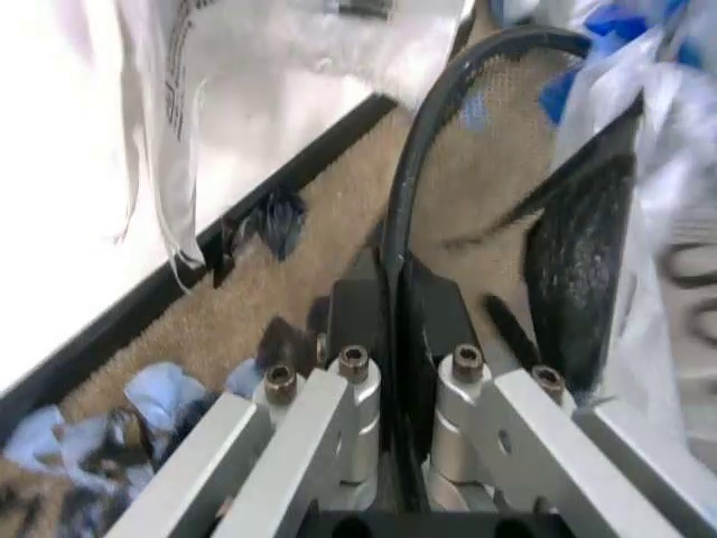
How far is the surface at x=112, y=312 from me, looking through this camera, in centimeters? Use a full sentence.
The image puts the surface at x=112, y=312 at a depth of 35.2 cm.
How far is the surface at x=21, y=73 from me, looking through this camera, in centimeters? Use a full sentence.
The image puts the surface at x=21, y=73 at a depth of 19.9 cm.
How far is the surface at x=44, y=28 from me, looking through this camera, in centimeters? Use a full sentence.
The image puts the surface at x=44, y=28 at a depth of 19.5 cm.
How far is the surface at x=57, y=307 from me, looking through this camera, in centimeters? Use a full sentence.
The image puts the surface at x=57, y=307 at a depth of 30.2 cm.
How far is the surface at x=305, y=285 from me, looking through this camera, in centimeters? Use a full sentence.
The image puts the surface at x=305, y=285 at a depth of 45.7 cm.
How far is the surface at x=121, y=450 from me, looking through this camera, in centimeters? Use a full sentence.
The image puts the surface at x=121, y=450 at a depth of 34.6 cm.
